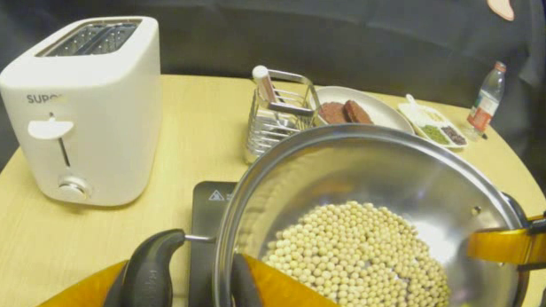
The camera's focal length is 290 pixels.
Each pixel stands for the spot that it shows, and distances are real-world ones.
<question>How far do you reckon the spot at (x=223, y=172) is from the spot at (x=83, y=73)? Answer in a sentence.</question>
<answer>Between the spot at (x=223, y=172) and the spot at (x=83, y=73), the distance is 0.24 m.</answer>
<question>Estimate depth: the spot at (x=63, y=49). Answer in a sentence.</question>
<answer>The depth at the spot at (x=63, y=49) is 0.23 m.</answer>
<question>Estimate the distance that separates the spot at (x=66, y=128) and the spot at (x=349, y=61). Answer in a sentence.</question>
<answer>A straight line from the spot at (x=66, y=128) to the spot at (x=349, y=61) would be 0.61 m long.</answer>
<question>What's the camera depth reading for the spot at (x=83, y=73)? Answer in a sentence.</question>
<answer>From where the picture was taken, the spot at (x=83, y=73) is about 0.18 m away.</answer>
